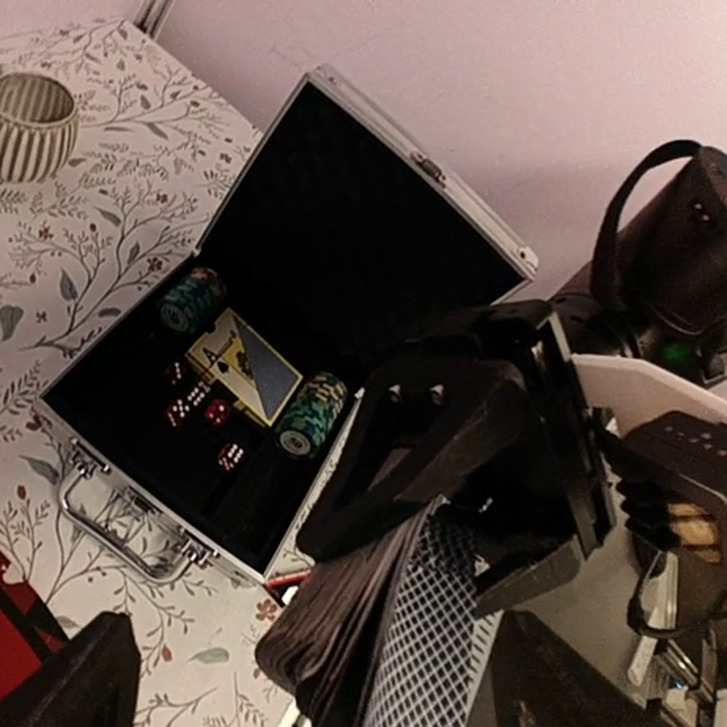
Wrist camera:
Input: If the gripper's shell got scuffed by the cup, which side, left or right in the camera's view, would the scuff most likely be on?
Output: left
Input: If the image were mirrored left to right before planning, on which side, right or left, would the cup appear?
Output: right
